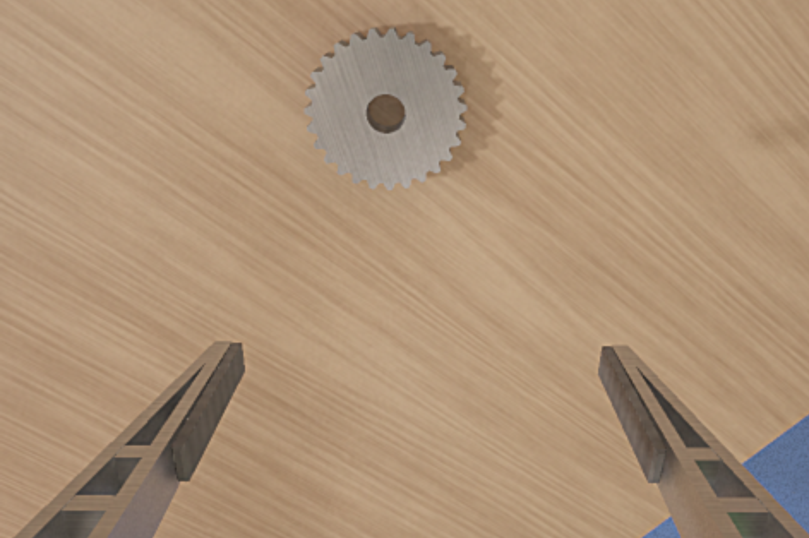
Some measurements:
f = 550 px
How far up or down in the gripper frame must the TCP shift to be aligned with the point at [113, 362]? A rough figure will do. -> down by 8 centimetres
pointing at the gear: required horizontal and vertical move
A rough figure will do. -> left by 2 centimetres, then up by 2 centimetres
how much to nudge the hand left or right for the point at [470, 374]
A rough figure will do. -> right by 2 centimetres
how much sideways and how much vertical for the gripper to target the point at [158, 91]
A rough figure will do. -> left by 9 centimetres, then up by 3 centimetres
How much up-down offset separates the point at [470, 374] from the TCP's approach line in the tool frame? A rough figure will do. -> down by 9 centimetres
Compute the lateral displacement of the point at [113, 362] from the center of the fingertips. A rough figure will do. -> left by 13 centimetres
